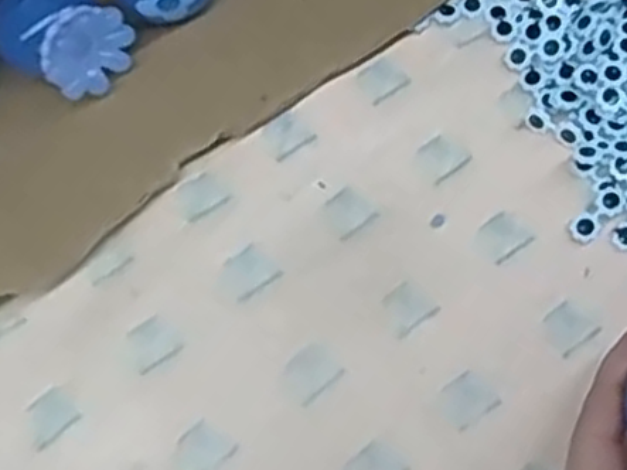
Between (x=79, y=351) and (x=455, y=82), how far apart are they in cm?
18.2

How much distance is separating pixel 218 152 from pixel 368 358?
0.11m

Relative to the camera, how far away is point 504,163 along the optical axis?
1.274 feet

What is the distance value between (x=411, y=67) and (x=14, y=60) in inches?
6.13

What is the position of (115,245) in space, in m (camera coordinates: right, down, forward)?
(-0.076, 0.004, 0.407)

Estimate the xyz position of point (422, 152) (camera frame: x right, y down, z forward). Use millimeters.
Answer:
(45, -34, 399)

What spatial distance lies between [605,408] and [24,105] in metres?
0.26

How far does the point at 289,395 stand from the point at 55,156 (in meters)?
0.14

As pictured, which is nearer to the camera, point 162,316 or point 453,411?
point 453,411

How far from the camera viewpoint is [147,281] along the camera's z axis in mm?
399

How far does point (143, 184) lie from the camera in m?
0.41

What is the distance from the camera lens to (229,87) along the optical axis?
413 mm

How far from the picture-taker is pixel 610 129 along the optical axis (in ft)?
1.22

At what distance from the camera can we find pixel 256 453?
14.49 inches

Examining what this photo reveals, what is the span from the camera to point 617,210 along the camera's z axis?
1.198 ft

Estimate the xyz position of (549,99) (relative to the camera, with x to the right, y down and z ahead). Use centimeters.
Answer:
(9.7, -5.6, 38.6)

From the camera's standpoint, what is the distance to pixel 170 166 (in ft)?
1.34

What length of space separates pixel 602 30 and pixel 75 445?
0.26 m

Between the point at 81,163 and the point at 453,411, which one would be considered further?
the point at 81,163

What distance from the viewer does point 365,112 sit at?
40.9cm

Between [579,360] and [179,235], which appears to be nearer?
[579,360]
